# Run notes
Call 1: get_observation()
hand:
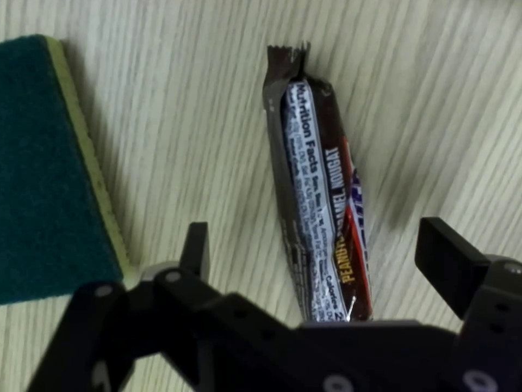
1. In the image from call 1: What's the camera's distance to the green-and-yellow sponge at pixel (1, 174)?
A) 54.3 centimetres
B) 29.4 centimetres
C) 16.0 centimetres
C)
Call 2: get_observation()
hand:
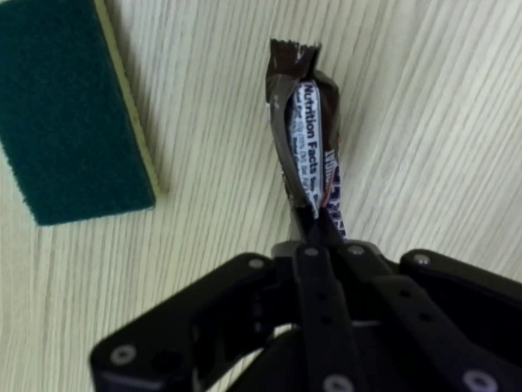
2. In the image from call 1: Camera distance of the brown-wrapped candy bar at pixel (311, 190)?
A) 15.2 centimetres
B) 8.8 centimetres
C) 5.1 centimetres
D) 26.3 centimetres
A)
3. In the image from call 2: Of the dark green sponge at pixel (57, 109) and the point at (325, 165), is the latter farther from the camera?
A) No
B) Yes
A)
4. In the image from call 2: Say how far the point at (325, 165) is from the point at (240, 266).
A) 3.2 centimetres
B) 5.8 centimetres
B)
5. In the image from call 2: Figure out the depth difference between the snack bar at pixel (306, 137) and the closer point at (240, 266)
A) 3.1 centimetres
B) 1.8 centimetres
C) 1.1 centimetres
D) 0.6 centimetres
A)
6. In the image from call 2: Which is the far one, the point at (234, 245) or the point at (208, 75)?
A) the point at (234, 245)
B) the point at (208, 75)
A)
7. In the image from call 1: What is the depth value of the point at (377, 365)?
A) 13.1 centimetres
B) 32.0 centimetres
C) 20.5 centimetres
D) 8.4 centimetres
D)
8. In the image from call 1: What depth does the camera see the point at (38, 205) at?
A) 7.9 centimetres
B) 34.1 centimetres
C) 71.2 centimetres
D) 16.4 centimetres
D)
